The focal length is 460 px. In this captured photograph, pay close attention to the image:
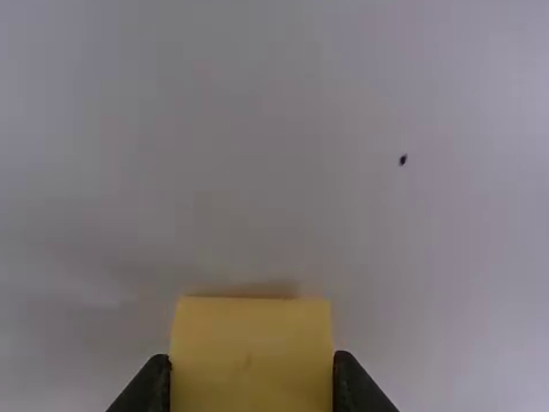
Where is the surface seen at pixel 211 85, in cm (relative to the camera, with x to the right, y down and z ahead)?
(-1.2, -2.2, 8.3)

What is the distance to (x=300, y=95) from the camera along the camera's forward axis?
3.38 inches

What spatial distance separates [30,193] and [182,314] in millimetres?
39

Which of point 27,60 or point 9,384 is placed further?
point 9,384

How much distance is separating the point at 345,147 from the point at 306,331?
1.48 inches

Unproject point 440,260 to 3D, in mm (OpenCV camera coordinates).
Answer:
(39, 13, 108)

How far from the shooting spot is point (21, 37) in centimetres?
7.4

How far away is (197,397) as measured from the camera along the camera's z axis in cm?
8.5

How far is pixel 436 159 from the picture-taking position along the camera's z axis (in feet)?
0.315

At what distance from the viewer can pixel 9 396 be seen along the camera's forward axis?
10.7 centimetres

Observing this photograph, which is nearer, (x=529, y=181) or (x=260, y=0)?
(x=260, y=0)

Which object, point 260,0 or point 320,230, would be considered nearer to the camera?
point 260,0

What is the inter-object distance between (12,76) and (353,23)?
0.061 metres

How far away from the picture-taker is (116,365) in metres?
0.107

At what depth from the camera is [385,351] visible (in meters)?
0.118

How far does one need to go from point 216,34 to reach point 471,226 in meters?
0.070

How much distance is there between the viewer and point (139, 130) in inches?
3.31

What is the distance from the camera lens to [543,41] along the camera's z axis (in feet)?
0.290

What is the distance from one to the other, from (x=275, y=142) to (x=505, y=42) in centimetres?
4.7

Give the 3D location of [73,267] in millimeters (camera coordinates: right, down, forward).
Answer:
(-43, 13, 94)

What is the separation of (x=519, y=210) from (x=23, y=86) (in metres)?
0.105
